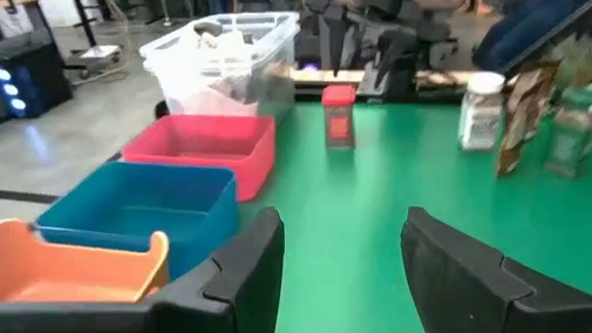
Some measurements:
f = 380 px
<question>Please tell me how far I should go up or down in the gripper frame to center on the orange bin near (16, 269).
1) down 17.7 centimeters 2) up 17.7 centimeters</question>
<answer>1)</answer>
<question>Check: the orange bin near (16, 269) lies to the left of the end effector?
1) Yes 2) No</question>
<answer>1)</answer>
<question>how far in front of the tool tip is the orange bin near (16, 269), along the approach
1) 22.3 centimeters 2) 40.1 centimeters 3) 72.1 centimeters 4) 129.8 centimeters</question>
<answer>1)</answer>
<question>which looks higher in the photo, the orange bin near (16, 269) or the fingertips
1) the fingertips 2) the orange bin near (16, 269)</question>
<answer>1)</answer>
